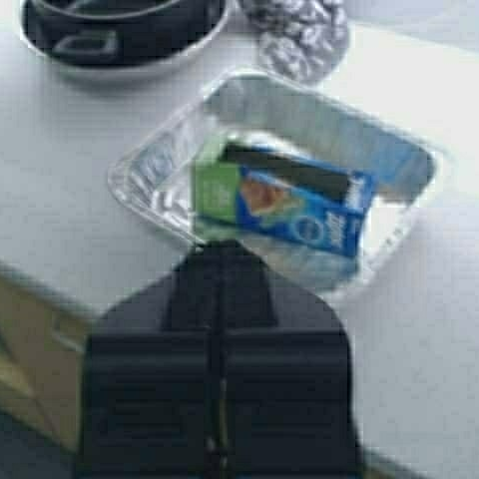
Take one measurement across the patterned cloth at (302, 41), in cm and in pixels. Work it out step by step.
Real size ≈ 11.6 cm
Edges: (259, 41), (347, 41)
Size in the image = 347 - 259 = 88 px
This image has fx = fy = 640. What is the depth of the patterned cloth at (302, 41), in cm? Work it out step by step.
Distance = focal length · real size / size in the image = 640 · 11.6 / 88 = 84.4 cm
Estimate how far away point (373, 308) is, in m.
0.613
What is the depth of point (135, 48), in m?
0.733
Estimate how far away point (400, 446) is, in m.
0.530
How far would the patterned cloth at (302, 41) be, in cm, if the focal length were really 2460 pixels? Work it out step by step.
Distance = focal length · real size / size in the image = 2460 · 11.6 / 88 = 324.3 cm
